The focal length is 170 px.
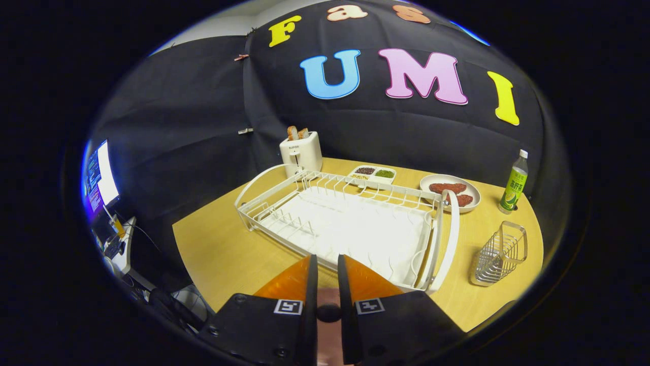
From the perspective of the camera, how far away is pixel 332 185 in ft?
1.771

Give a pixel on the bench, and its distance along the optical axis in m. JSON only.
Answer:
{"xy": [218, 249], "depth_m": 0.318}

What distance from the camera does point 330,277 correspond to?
23.7 cm

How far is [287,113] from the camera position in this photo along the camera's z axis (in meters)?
0.806

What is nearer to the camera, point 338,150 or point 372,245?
point 372,245

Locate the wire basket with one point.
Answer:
[500, 252]

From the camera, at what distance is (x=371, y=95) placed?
1.863 feet

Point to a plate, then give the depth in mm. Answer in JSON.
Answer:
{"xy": [434, 184], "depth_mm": 449}

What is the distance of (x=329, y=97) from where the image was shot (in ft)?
2.141

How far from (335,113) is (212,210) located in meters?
0.707

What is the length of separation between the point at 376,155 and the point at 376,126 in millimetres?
151

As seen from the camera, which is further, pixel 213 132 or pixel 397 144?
pixel 213 132

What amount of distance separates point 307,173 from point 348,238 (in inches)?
10.86

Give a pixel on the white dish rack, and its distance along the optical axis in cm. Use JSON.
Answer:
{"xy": [355, 224], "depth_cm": 35.9}

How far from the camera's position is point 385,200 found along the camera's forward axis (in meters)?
0.421

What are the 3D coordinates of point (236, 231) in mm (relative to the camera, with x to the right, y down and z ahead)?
(-250, 127, 387)

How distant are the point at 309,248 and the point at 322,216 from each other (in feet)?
0.356

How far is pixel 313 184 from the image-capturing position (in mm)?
565

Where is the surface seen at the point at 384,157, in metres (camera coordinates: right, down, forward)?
(0.248, -0.163, 0.699)

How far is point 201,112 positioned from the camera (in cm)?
62.2

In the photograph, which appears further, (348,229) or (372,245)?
(348,229)
